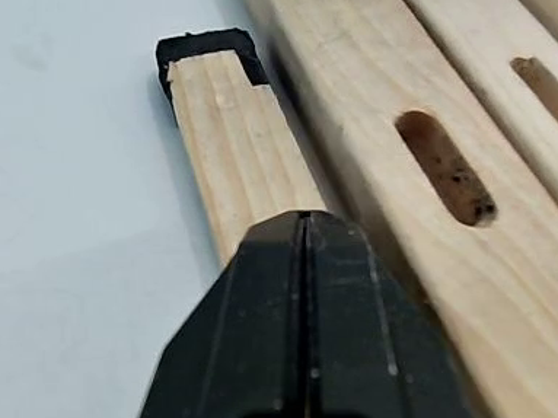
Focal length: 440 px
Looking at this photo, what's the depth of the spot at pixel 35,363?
9.0 centimetres
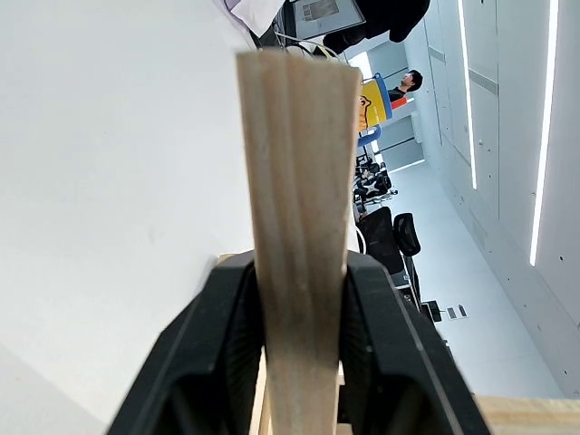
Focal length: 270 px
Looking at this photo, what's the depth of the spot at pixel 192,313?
6.2 centimetres
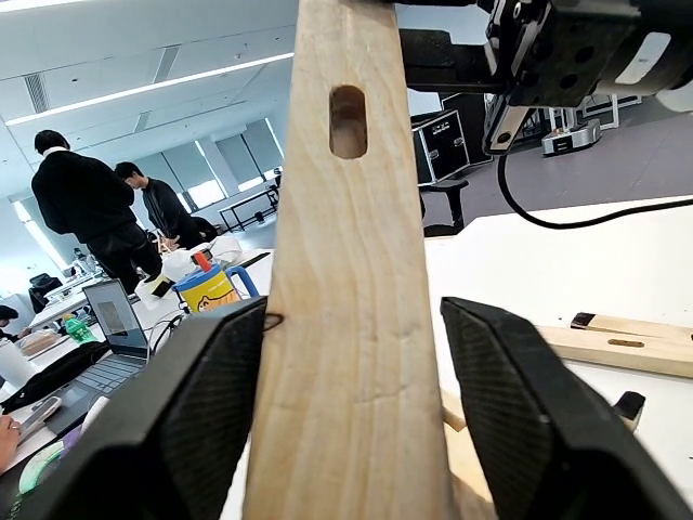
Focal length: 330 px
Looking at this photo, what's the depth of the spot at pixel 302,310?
7.9 centimetres
